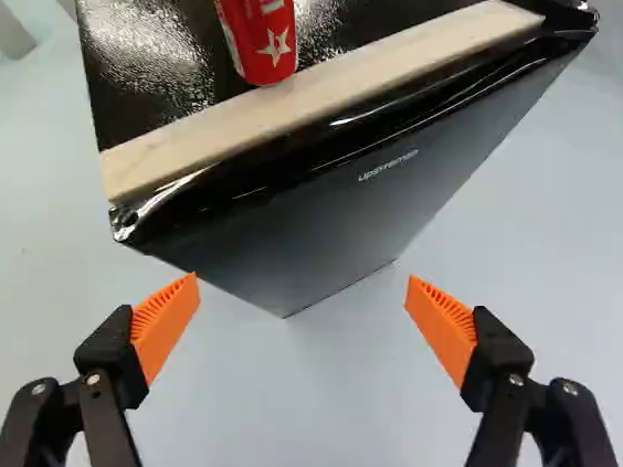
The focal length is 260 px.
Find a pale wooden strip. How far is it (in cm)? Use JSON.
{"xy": [316, 98], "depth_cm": 22.6}
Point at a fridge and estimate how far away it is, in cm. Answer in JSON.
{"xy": [316, 207], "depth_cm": 28.1}
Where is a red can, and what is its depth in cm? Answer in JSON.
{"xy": [254, 20], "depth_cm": 19.3}
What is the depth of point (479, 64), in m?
0.237
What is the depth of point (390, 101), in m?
0.231
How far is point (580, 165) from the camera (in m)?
1.070
